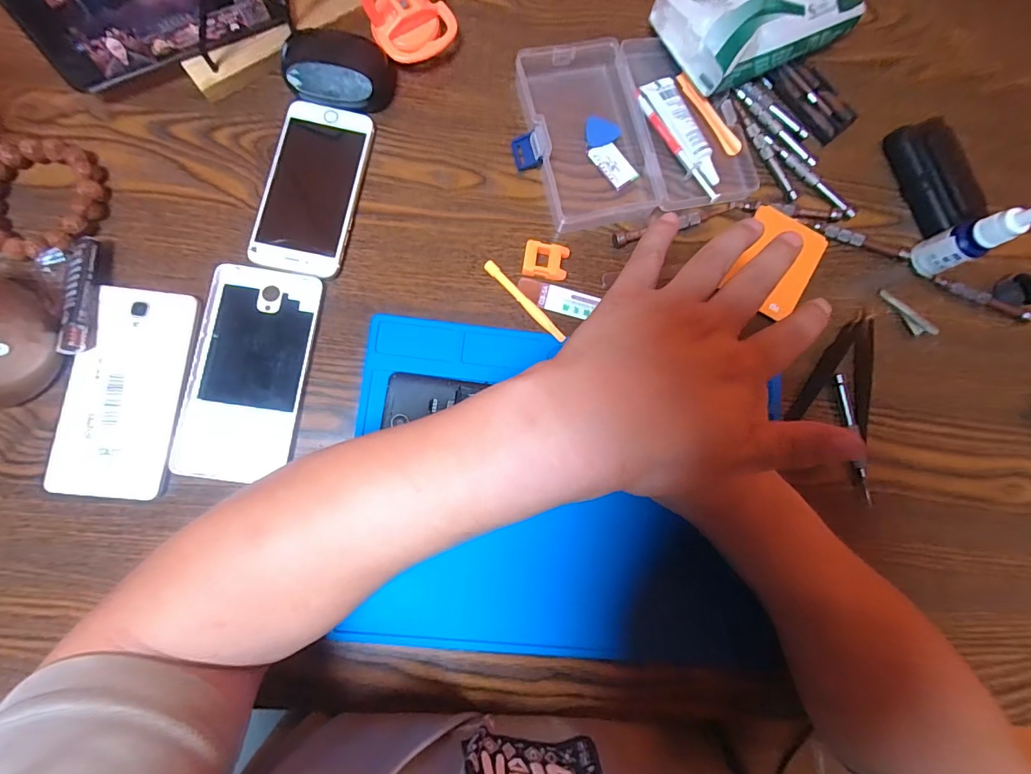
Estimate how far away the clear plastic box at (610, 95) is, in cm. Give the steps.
Edges: (544, 188), (748, 148)
Actual span parallel to the image plane ≈ 17.1 cm
Span in the image = sqrt((748 - 544)^2 + (188 - 148)^2) = 208 px
Focal length ≈ 450 px
Distance = focal length * actual span / span in the image = 450 * 17.1 / 208 = 37.0 cm
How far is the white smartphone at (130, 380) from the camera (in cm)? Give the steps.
Edges: (145, 289), (99, 497)
Actual span parallel to the image plane ≈ 14.7 cm
Span in the image = sqrt((145 - 99)^2 + (497 - 289)^2) = 213 px
Distance = focal length * actual span / span in the image = 450 * 14.7 / 213 = 31.1 cm
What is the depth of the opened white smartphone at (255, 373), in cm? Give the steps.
Edges: (270, 270), (223, 481)
Actual span parallel to the image plane ≈ 15.5 cm
Span in the image = sqrt((270 - 223)^2 + (481 - 270)^2) = 216 px
Distance = focal length * actual span / span in the image = 450 * 15.5 / 216 = 32.3 cm
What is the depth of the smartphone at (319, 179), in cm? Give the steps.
Edges: (332, 107), (290, 272)
Actual span parallel to the image plane ≈ 13.0 cm
Span in the image = sqrt((332 - 290)^2 + (272 - 107)^2) = 170 px
Distance = focal length * actual span / span in the image = 450 * 13.0 / 170 = 34.4 cm
